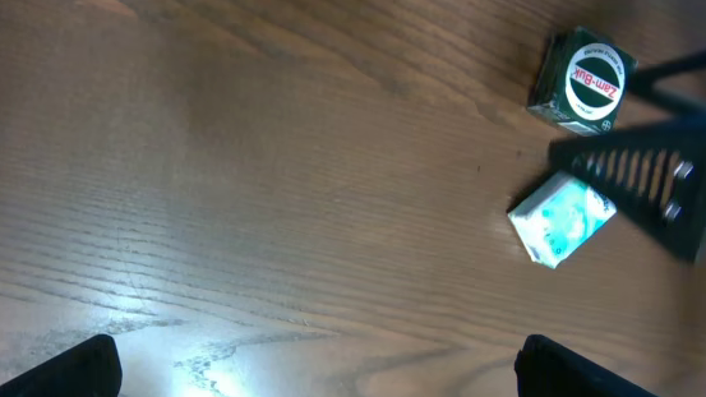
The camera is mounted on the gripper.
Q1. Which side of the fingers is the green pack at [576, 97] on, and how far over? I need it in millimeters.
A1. Right by 196 mm

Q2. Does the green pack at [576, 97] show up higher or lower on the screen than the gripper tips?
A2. Higher

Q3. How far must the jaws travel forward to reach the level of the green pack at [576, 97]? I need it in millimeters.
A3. Approx. 243 mm

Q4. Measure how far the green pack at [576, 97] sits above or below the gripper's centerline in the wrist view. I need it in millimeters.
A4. Up by 15 mm

